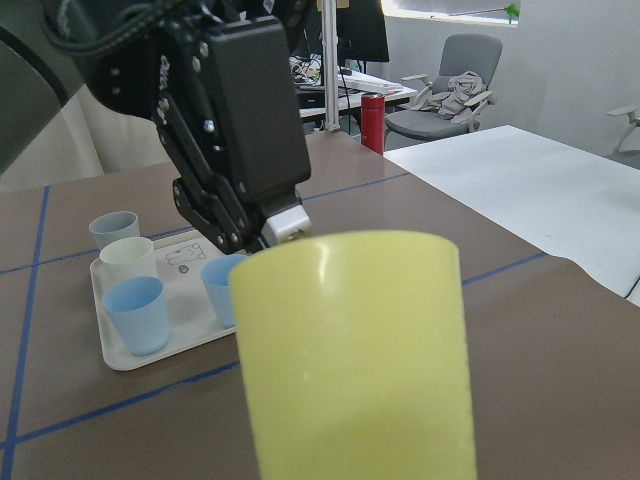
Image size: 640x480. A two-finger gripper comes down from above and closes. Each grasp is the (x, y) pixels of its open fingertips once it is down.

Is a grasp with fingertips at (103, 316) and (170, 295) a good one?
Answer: Yes

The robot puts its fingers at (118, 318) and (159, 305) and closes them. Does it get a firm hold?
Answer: No

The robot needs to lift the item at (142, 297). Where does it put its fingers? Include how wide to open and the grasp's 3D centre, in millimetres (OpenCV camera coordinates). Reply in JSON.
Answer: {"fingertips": [[102, 324], [173, 300]], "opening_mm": 90, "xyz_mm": [-238, 96, 603]}

